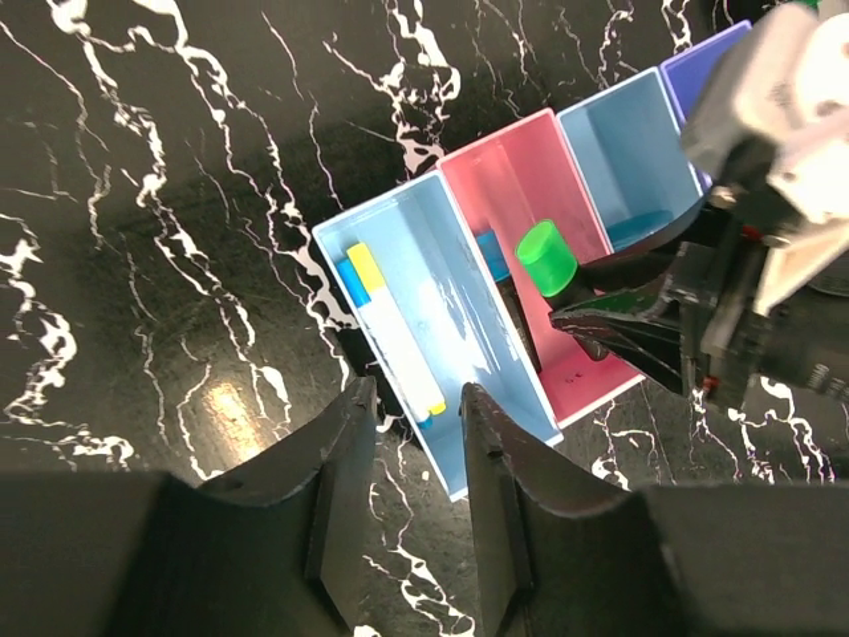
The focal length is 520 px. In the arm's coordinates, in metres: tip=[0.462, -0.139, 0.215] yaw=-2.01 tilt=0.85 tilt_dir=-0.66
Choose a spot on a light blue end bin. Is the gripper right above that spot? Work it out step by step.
Light blue end bin: at (417, 235)
Where the gripper would land: (347, 339)
Gap right in the picture: about 0.044 m
Gap up in the picture: about 0.069 m
Picture right, in the arm's axes = (cos(yaw), sin(yaw)) = (cos(-2.01), sin(-2.01)) = (-0.425, -0.905)
Picture up, in the arm's axes = (-sin(yaw), cos(yaw)) = (0.905, -0.425)
Move = gap right * picture right + gap up * picture up = 0.044 * (-0.425, -0.905) + 0.069 * (0.905, -0.425) = (0.044, -0.069) m
Target = tip + move = (0.462, -0.139) + (0.044, -0.069) = (0.506, -0.208) m
Distance to move = sqrt(0.044^2 + (-0.069)^2) = 0.082 m
Lined up (within 0.02 m)? 0.082 >= 0.02, so no
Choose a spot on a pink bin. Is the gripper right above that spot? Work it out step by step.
Pink bin: at (514, 179)
Where the gripper would land: (347, 339)
Gap right in the picture: about 0.111 m
Gap up in the picture: about 0.110 m
Picture right, in the arm's axes = (cos(yaw), sin(yaw)) = (cos(-2.01), sin(-2.01)) = (-0.425, -0.905)
Picture up, in the arm's axes = (-sin(yaw), cos(yaw)) = (0.905, -0.425)
Move = gap right * picture right + gap up * picture up = 0.111 * (-0.425, -0.905) + 0.110 * (0.905, -0.425) = (0.052, -0.147) m
Target = tip + move = (0.462, -0.139) + (0.052, -0.147) = (0.514, -0.286) m
Distance to move = sqrt(0.052^2 + (-0.147)^2) = 0.156 m
Lined up (within 0.02 m)? 0.156 >= 0.02, so no
